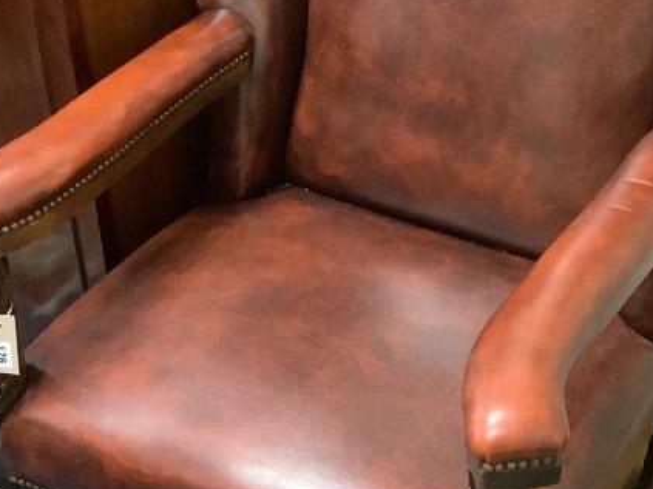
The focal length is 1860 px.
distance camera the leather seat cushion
I'd estimate 1.82 meters.

